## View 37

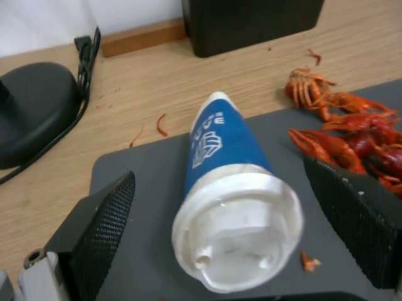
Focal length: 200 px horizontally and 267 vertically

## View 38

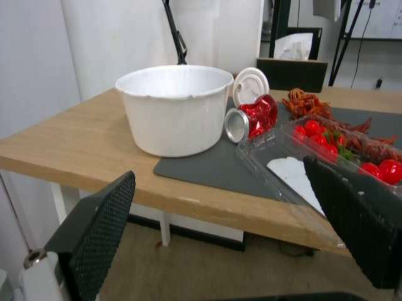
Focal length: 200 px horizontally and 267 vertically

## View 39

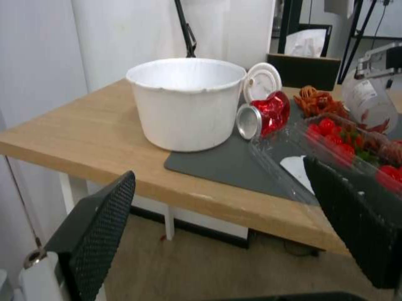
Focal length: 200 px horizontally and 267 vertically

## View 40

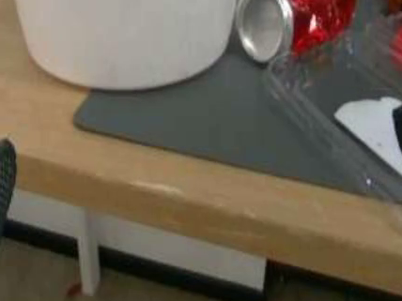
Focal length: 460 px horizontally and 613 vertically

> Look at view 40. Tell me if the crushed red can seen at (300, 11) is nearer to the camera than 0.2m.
no
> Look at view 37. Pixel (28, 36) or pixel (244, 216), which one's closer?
pixel (244, 216)
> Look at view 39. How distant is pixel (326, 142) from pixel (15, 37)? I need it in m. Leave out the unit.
1.077
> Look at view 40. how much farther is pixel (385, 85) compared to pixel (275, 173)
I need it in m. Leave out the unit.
0.070
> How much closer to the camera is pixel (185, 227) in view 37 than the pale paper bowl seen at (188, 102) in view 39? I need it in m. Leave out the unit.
0.170
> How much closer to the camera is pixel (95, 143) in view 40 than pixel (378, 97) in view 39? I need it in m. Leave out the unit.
0.059
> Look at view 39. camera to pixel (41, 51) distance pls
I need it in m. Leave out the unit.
0.867
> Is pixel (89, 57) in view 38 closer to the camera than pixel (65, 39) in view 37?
no
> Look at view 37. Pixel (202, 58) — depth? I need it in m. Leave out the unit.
0.353
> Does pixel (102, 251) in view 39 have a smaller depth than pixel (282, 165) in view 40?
yes
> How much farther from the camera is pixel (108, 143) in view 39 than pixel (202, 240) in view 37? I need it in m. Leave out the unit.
0.261
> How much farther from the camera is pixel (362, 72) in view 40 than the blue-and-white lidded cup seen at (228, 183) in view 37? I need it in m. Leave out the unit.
0.249
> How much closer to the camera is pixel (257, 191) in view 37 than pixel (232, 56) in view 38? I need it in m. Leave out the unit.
0.691
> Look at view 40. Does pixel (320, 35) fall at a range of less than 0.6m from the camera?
yes
